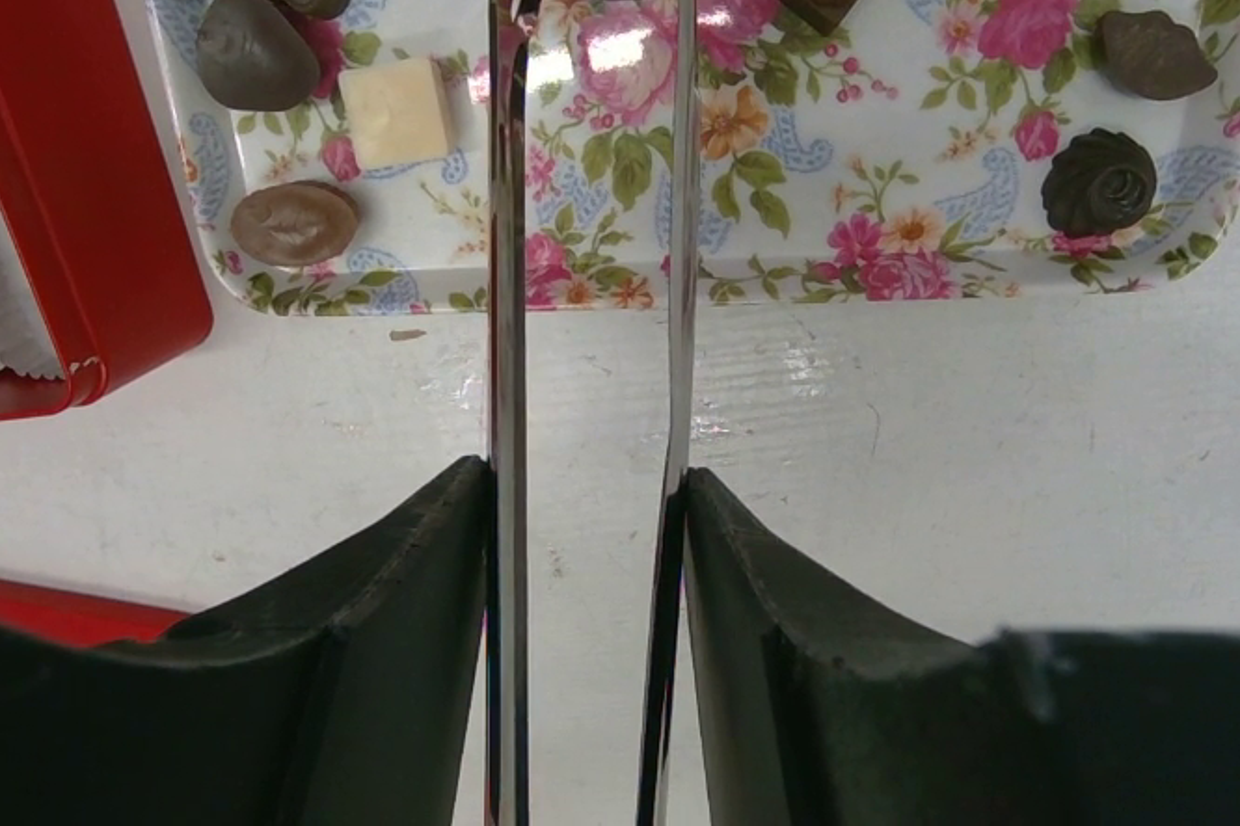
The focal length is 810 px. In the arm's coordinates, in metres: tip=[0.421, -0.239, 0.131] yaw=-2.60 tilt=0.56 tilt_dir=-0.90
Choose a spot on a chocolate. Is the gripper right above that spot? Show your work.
Chocolate: at (1159, 67)
Going straight down, the gripper lands at: (631, 325)
Offset right in the picture ≈ 0.139 m
Offset up in the picture ≈ 0.078 m
Picture right, in the arm's axes = (cos(yaw), sin(yaw)) = (cos(-2.60), sin(-2.60)) = (-0.857, -0.516)
Picture up, in the arm's axes = (-sin(yaw), cos(yaw)) = (0.516, -0.857)
Move = offset right × picture right + offset up × picture up = 0.139 × (-0.857, -0.516) + 0.078 × (0.516, -0.857) = (-0.079, -0.139) m
Goal = tip + move = (0.421, -0.239) + (-0.079, -0.139) = (0.342, -0.378) m
Length of the move = √((-0.079)² + (-0.139)²) = 0.160 m
Lined up (within 0.02 m)? 0.160 ≥ 0.02, so no
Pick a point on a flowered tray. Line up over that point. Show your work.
Flowered tray: at (883, 133)
Going straight down, the gripper lands at: (631, 325)
Offset right in the picture ≈ 0.072 m
Offset up in the picture ≈ 0.060 m
Picture right, in the arm's axes = (cos(yaw), sin(yaw)) = (cos(-2.60), sin(-2.60)) = (-0.857, -0.516)
Picture up, in the arm's axes = (-sin(yaw), cos(yaw)) = (0.516, -0.857)
Move = offset right × picture right + offset up × picture up = 0.072 × (-0.857, -0.516) + 0.060 × (0.516, -0.857) = (-0.031, -0.089) m
Goal = tip + move = (0.421, -0.239) + (-0.031, -0.089) = (0.390, -0.328) m
Length of the move = √((-0.031)² + (-0.089)²) = 0.094 m
Already lined up (within 0.02 m)? 0.094 ≥ 0.02, so no
